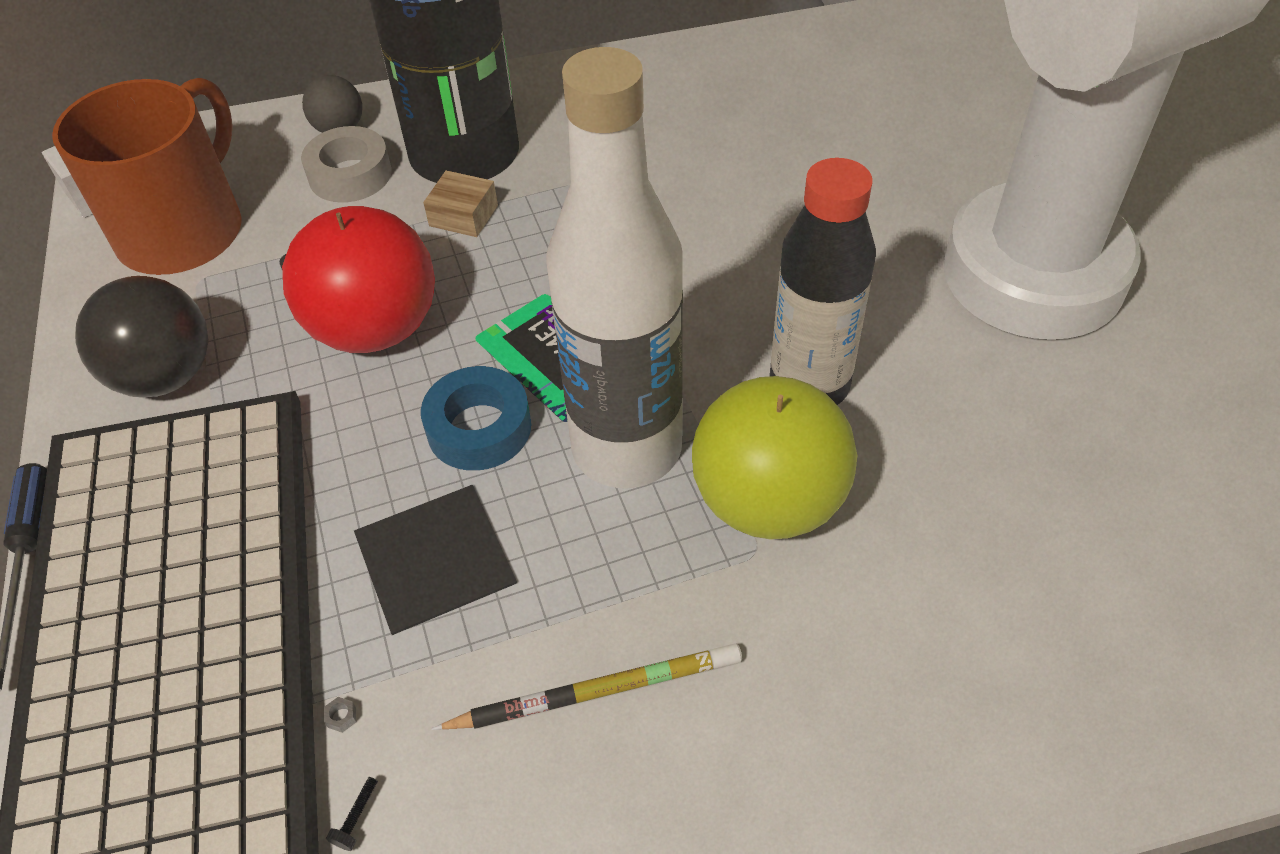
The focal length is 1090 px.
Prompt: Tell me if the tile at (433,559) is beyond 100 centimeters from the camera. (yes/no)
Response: No.

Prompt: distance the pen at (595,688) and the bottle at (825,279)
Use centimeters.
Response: About 21.9 centimeters.

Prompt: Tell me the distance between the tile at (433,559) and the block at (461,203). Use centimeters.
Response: About 24.7 centimeters.

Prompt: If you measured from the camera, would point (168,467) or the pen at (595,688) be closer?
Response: The pen at (595,688).

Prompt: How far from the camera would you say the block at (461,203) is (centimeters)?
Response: About 68.1 centimeters.

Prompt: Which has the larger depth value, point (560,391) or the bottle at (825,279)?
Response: Point (560,391).

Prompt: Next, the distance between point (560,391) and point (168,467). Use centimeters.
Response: About 21.0 centimeters.

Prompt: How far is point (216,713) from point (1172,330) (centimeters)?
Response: About 54.5 centimeters.

